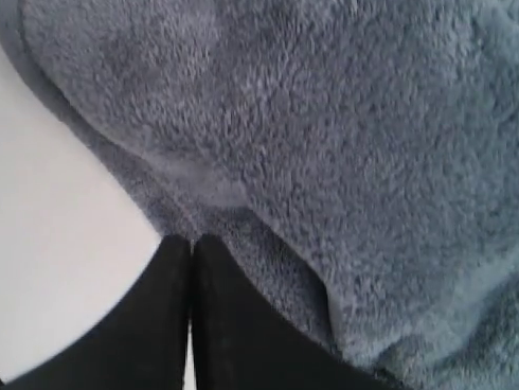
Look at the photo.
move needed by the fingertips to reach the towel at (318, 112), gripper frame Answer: right by 4.1 centimeters, up by 2.9 centimeters, forward by 5.5 centimeters
